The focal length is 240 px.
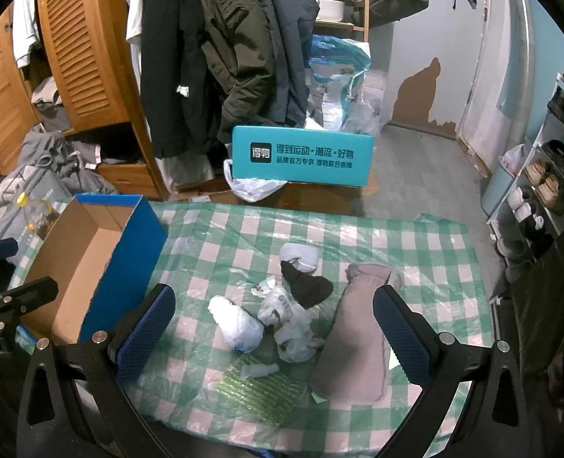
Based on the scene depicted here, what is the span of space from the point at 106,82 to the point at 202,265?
0.733 m

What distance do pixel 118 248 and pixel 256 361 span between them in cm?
25.2

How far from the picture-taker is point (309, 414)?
0.786 ft

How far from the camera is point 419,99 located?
123.1cm

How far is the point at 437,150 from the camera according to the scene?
127.2 cm

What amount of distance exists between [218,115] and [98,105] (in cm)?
51.2

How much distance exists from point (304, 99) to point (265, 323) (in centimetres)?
46.4

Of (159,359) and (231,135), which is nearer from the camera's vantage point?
(159,359)

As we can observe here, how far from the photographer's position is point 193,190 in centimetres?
89.4

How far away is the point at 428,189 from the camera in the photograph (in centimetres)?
103.8

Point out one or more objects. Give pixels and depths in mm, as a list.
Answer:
- long grey-brown sock (355,341): 282 mm
- pale grey sock (302,256): 349 mm
- black sock (308,287): 332 mm
- white rolled sock (239,324): 295 mm
- shiny green mat (262,393): 253 mm

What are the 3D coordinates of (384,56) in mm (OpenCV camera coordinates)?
(456, -741, 755)

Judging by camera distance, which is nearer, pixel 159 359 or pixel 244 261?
pixel 159 359

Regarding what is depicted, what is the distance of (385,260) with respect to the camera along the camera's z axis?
1.279ft

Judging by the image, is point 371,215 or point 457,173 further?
point 457,173

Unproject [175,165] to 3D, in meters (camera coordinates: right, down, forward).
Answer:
(-0.398, -0.234, 0.796)

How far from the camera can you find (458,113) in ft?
3.979

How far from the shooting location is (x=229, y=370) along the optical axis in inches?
10.96
